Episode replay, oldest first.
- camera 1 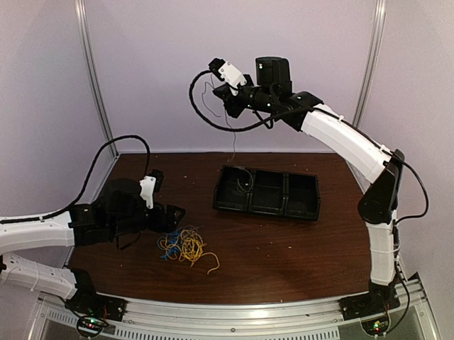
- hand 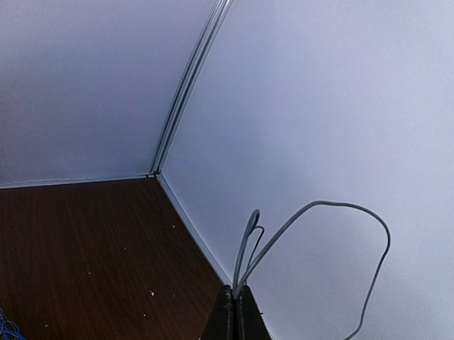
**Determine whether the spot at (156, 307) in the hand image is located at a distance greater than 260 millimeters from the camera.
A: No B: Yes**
B

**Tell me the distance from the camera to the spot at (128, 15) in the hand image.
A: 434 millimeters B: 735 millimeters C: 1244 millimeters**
A

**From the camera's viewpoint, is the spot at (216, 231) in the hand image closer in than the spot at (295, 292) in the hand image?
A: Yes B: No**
B

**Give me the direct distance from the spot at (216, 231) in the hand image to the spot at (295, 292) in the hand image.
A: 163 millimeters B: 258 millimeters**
B

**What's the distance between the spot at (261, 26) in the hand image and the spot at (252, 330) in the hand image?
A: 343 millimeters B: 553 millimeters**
B

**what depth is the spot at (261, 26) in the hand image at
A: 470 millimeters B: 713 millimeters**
A

